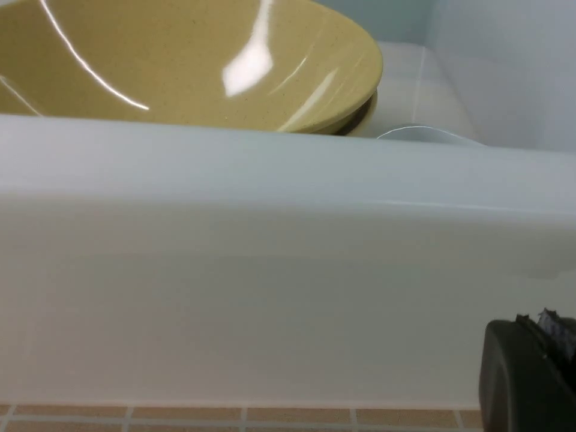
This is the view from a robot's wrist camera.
Seen from the camera, point column 205, row 233 lies at a depth of 145 millimetres.
The distance between the lens and point column 234, row 204 is 140 millimetres.
As the crow flies, point column 380, row 383 to point column 205, row 233 is 121 millimetres.
Point column 342, row 158 sits 149 millimetres from the camera.
Depth comparison of point column 211, row 382 and point column 247, row 250: the farther is point column 211, row 382.
The distance from the camera to point column 380, row 383 is 226 millimetres.
A string stretched from point column 332, row 300 to point column 342, row 158 would measure 54 millimetres.
The distance from point column 234, row 204 to point column 247, row 250 is 16 millimetres.
